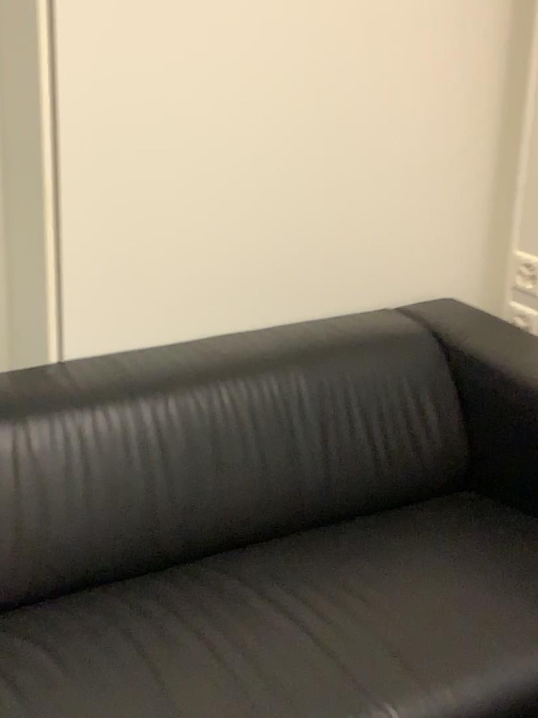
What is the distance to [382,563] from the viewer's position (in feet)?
6.53

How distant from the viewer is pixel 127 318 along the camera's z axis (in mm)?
2107

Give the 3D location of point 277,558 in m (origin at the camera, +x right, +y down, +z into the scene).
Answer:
(0.01, 0.36, 2.00)

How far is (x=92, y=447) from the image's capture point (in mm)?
1863

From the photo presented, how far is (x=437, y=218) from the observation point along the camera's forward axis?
2.42 meters

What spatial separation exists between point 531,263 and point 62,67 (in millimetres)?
1103

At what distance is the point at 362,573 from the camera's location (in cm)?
195

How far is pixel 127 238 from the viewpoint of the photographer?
2.05 m

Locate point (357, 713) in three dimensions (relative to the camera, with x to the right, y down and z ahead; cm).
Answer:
(12, 48, 153)

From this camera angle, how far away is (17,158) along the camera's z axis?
2.11 meters

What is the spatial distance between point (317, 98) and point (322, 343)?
1.64ft

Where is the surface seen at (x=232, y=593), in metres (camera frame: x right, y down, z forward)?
(-0.06, 0.39, 1.85)

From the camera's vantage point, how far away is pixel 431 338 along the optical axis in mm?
2302

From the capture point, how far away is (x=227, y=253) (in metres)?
2.17
